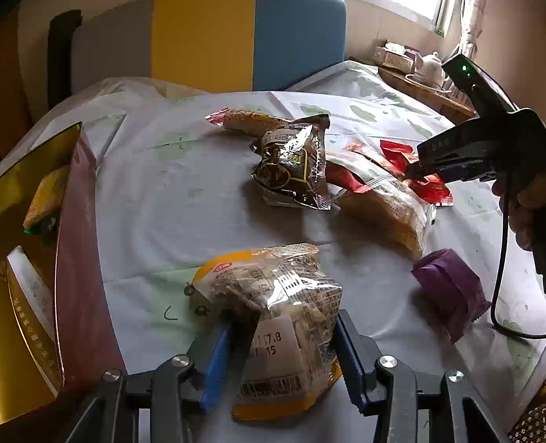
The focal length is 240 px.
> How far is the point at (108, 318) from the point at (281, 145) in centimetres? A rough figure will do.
17
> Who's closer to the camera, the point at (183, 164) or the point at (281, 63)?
point at (183, 164)
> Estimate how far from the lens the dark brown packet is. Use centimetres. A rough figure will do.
17
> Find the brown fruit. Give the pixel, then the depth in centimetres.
not in the image
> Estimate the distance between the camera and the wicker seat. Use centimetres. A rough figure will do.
wicker seat not visible
